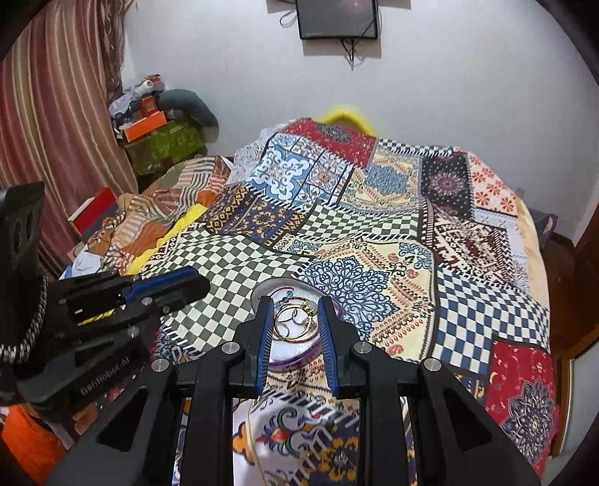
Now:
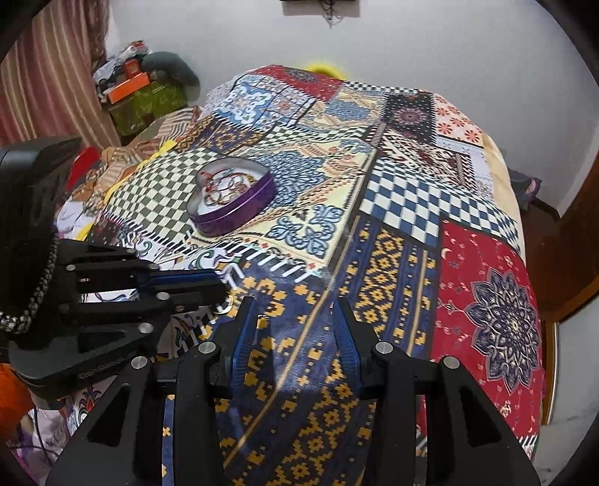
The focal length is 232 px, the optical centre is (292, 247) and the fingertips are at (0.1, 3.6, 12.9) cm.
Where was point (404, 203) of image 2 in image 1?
[466, 336]
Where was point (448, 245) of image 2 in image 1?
[495, 368]
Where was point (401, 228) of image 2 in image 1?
[462, 365]
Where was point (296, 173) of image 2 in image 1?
[361, 297]
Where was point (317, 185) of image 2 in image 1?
[387, 319]
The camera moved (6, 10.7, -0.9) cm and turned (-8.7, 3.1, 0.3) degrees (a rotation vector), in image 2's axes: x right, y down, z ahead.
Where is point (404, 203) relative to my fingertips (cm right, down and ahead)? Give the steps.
Same point in image 1: (466, 336)
Lens distortion: too large to triangulate
Depth by eye ~ 20.6 cm
Right of the camera ~ 11.1 cm
Down from the camera ~ -4.3 cm
From the fingertips = (right, down, depth) - fingertips = (11.1, -4.3, 20.6) - (0.1, 3.6, 12.9) = (11.0, -7.9, 7.7) cm
Would closing now pinch that exact spot? no
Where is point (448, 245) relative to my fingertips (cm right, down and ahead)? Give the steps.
Same point in image 1: (495, 368)
Lens distortion: too large to triangulate
Depth by eye ~ 18.6 cm
Right of the camera ~ 15.1 cm
Down from the camera ~ -0.2 cm
From the fingertips = (right, down, depth) - fingertips = (15.1, -0.2, 18.6) - (0.1, 3.6, 12.9) = (15.0, -3.8, 5.7) cm
Would closing now pinch that exact spot? no
